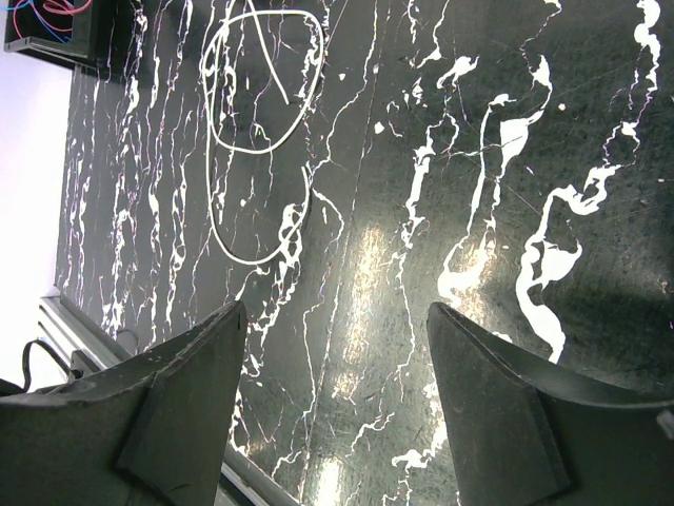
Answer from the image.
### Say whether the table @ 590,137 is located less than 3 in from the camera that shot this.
nope

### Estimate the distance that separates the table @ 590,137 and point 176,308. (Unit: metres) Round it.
The distance from the table @ 590,137 to point 176,308 is 0.36 m.

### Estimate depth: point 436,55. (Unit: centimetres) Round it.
Point 436,55 sits 22 cm from the camera.

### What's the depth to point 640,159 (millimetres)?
Measured from the camera, point 640,159 is 160 mm away.

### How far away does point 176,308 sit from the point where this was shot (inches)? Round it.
Point 176,308 has a depth from the camera of 16 in.

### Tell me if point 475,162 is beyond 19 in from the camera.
nope

